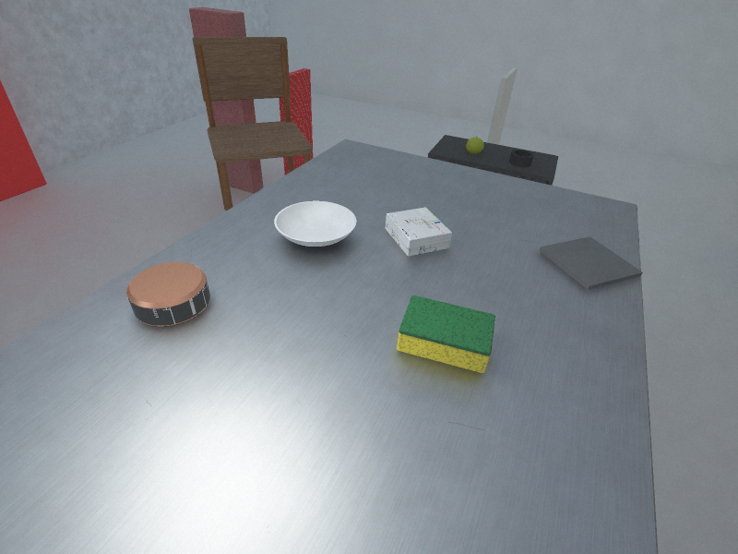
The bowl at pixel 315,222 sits 665 mm from the camera.
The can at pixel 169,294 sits 466 mm from the camera.
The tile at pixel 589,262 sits 609 mm from the camera.
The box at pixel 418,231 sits 612 mm from the camera.
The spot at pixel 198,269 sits 505 mm from the camera.
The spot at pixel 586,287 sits 570 mm from the camera.
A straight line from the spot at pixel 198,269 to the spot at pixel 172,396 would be 162 mm long.
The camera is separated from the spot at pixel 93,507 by 321 mm.
